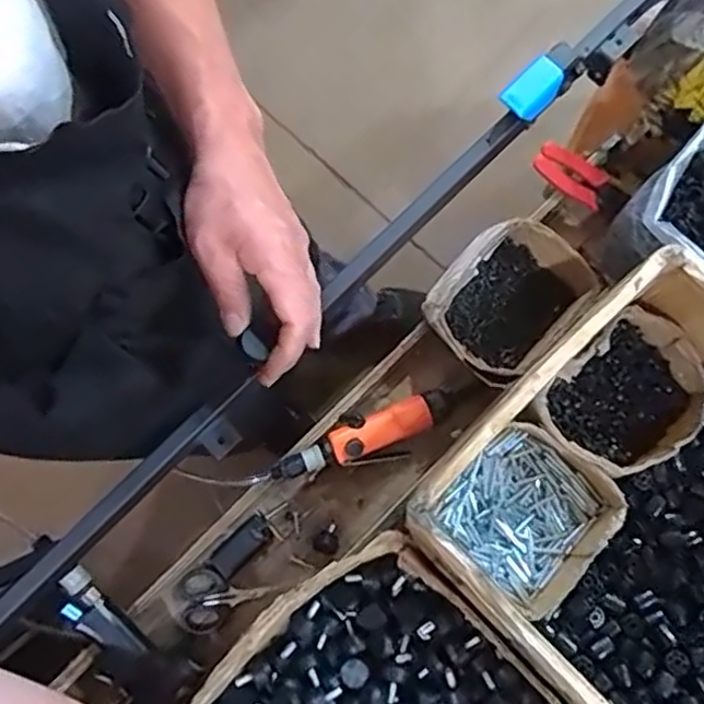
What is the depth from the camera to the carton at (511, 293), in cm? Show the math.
Opposite edges: (452, 352), (565, 240)
Actual size across the view ≈ 18.1 cm
Apparent size = sqrt((565 - 452)^2 + (352 - 240)^2) = 159 px
Focal length ≈ 680 px
Depth = focal length * actual size / apparent size = 680 * 18.1 / 159 = 77.4 cm
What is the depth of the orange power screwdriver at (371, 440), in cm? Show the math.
Opposite edges: (271, 477), (450, 400)
Actual size across the view ≈ 22.0 cm
Apparent size = sqrt((450 - 271)^2 + (477 - 400)^2) = 195 px
Depth = focal length * actual size / apparent size = 680 * 22.0 / 195 = 76.7 cm
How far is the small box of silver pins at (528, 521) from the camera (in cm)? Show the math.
Opposite edges: (471, 461), (587, 568)
Actual size across the view ≈ 16.0 cm
Apparent size = sqrt((587 - 471)^2 + (568 - 461)^2) = 158 px
Depth = focal length * actual size / apparent size = 680 * 16.0 / 158 = 68.9 cm
